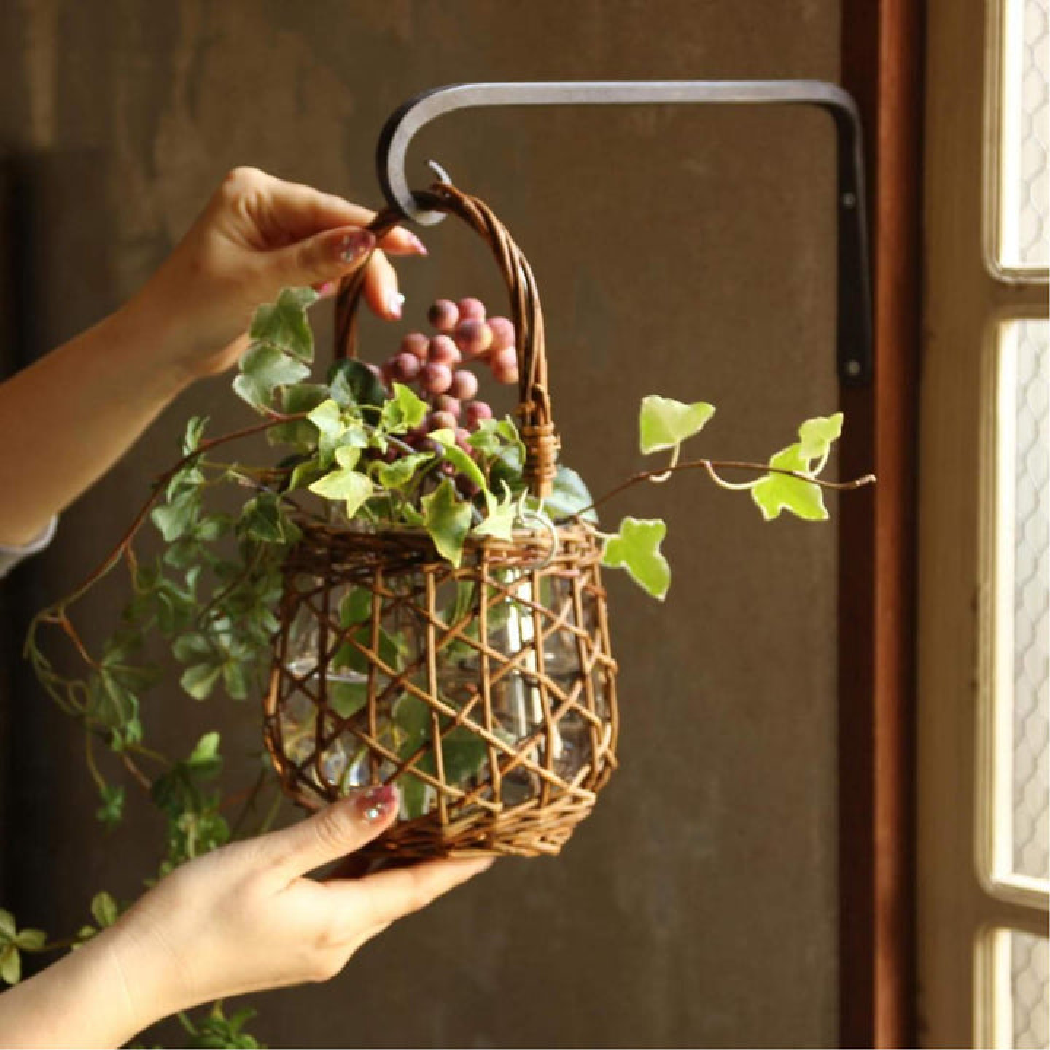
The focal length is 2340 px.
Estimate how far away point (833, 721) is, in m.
1.192
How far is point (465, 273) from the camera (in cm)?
133.7
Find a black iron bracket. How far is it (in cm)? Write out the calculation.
Location: (674, 94)
Edge pixels: (411, 98), (862, 216)
Apparent span = √((862 - 411)² + (216 - 98)²) = 466 px
True span ≈ 20.4 cm
Distance = focal length · true span / apparent span = 2340 · 20.4 / 466 = 102.4 cm
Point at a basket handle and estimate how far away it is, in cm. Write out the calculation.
Location: (519, 314)
Edge pixels: (417, 194), (554, 471)
Apparent span = √((554 - 417)² + (471 - 194)²) = 309 px
True span ≈ 12.1 cm
Distance = focal length · true span / apparent span = 2340 · 12.1 / 309 = 91.6 cm
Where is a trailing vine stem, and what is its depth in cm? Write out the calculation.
Location: (718, 480)
Edge pixels: (578, 512), (872, 474)
Apparent span = √((872 - 578)² + (512 - 474)²) = 296 px
True span ≈ 12.5 cm
Distance = focal length · true span / apparent span = 2340 · 12.5 / 296 = 98.8 cm
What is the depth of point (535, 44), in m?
1.273
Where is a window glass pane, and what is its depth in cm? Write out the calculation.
Location: (1024, 597)
Edge pixels: (1024, 321), (1024, 872)
Apparent span = 872 - 321 = 551 px
True span ≈ 26.4 cm
Distance = focal length · true span / apparent span = 2340 · 26.4 / 551 = 112.1 cm
